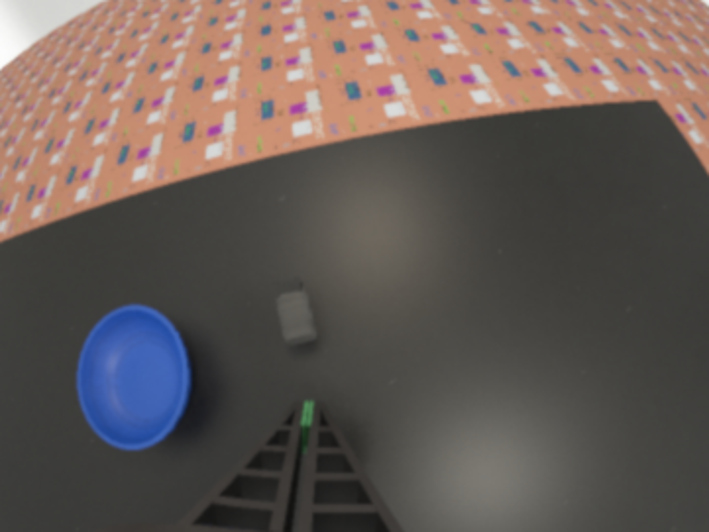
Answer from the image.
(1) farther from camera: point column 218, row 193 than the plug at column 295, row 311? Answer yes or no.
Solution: yes
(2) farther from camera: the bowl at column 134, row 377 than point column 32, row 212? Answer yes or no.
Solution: no
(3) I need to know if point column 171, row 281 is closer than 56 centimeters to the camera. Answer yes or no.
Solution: yes
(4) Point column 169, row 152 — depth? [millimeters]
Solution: 1389 millimeters
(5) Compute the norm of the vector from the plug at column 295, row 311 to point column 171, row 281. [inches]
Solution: 4 inches
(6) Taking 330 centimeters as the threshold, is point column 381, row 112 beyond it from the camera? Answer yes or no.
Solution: no
